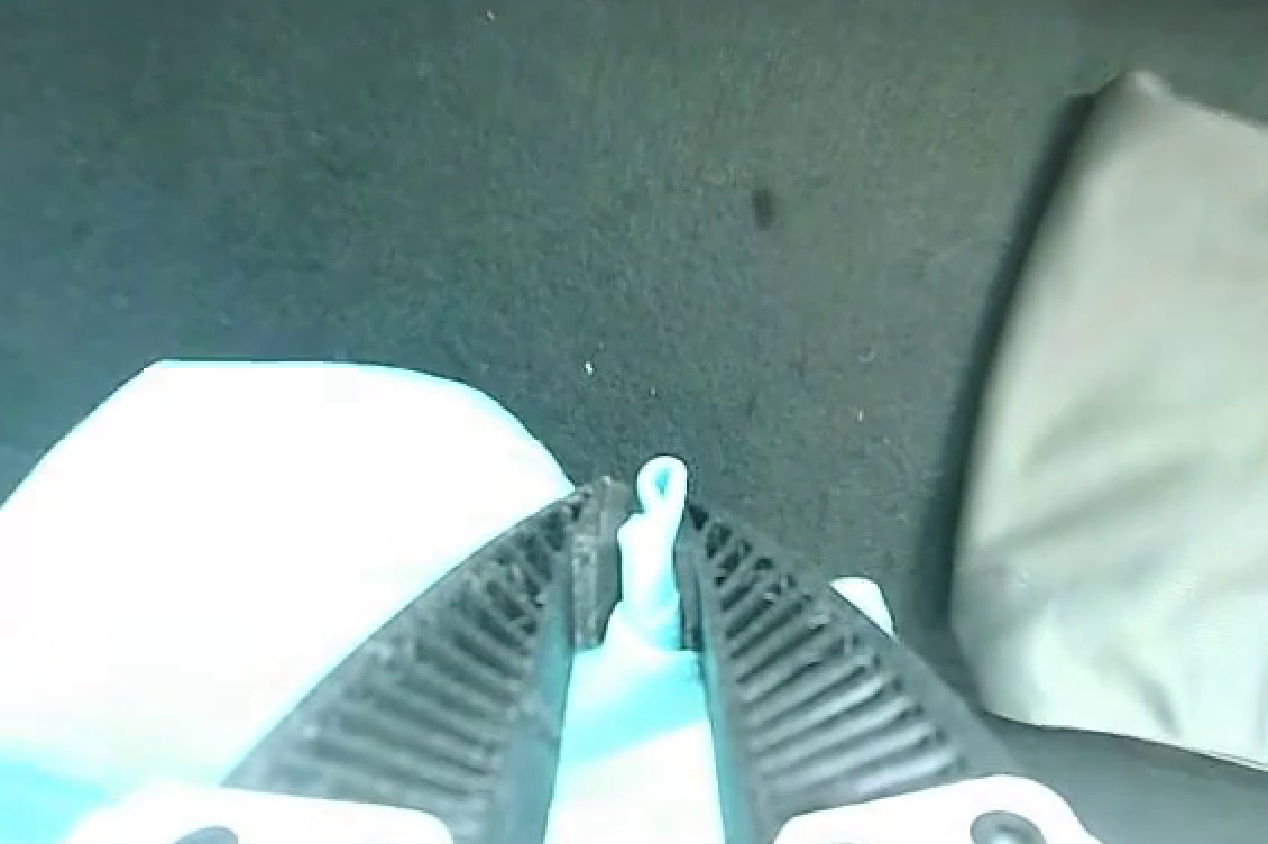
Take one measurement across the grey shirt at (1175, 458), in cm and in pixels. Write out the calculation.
Actual size ≈ 16.0 cm
Edges: (1175, 97), (1175, 744)
Size in pixels = 744 - 97 = 647 px
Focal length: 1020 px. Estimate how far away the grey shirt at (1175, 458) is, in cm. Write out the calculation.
Depth = focal length * actual size / size in pixels = 1020 * 16.0 / 647 = 25.2 cm
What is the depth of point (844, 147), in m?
0.265
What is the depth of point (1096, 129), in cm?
26.4
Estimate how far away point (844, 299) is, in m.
0.265
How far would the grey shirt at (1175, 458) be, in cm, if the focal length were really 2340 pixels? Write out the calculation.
Depth = focal length * actual size / size in pixels = 2340 * 16.0 / 647 = 57.9 cm
